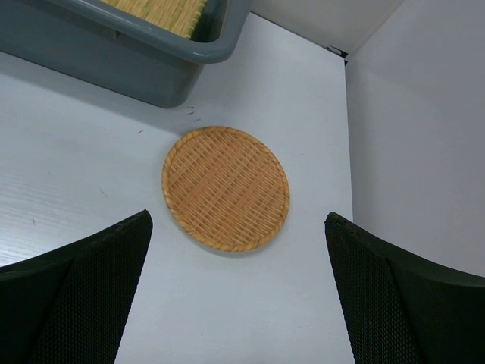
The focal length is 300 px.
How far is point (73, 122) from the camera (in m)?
0.362
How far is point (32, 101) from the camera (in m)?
0.352
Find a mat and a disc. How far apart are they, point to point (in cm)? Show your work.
Mat: at (162, 14), depth ≈ 46.1 cm
Disc: at (226, 187), depth ≈ 39.6 cm
Difference across the image ≈ 28.9 cm
Depth difference = 46.1 - 39.6 = 6.5 cm
Straight-line distance = sqrt(difference across the image^2 + depth difference^2) = sqrt(28.9^2 + 6.5^2) = 29.6 cm
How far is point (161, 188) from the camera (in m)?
0.374
